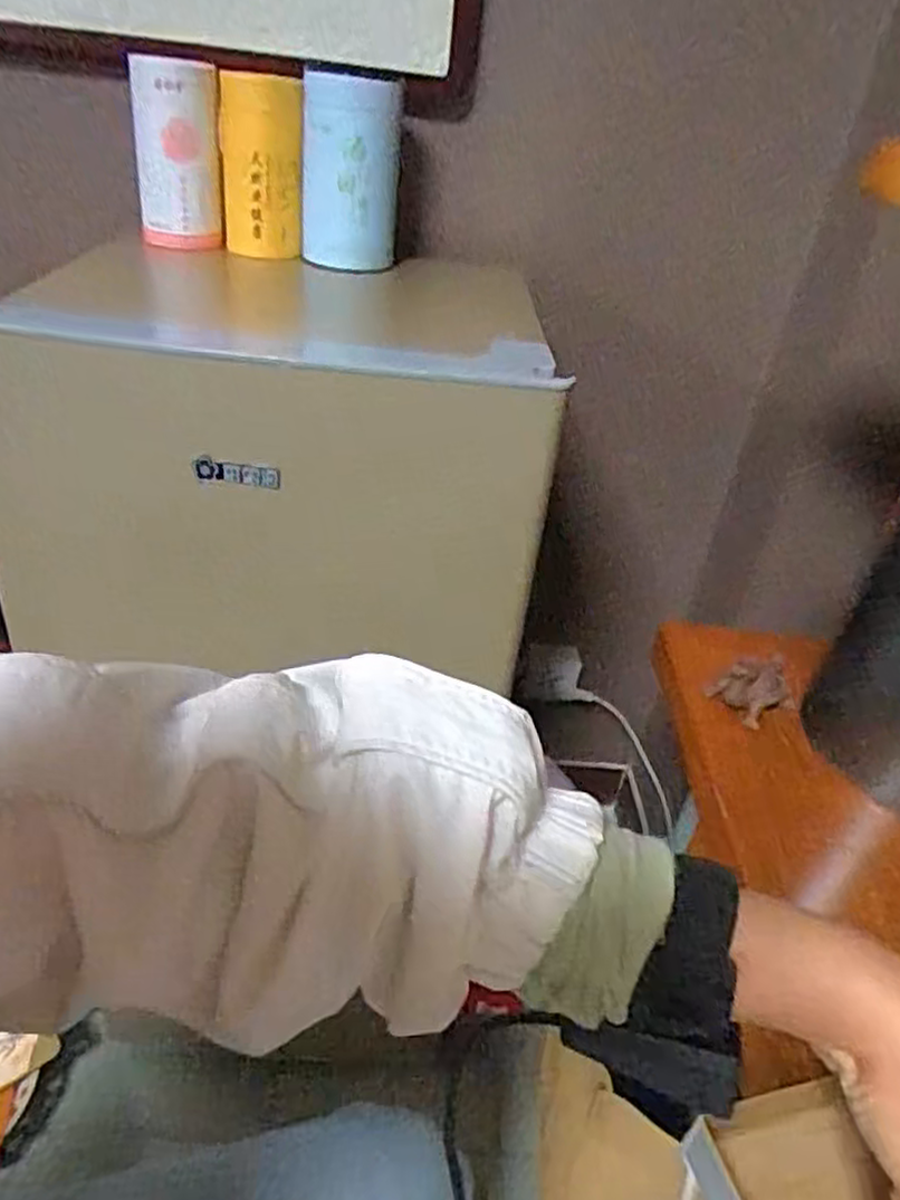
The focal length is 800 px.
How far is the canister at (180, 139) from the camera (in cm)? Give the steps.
Opposite edges: (172, 57), (180, 250)
Physical size ≈ 19.9 cm
Size in the image = √((180 − 172)² + (250 − 57)²) = 193 px
Distance from the camera = focal length × physical size ÷ size in the image = 800 × 19.9 ÷ 193 = 82.5 cm
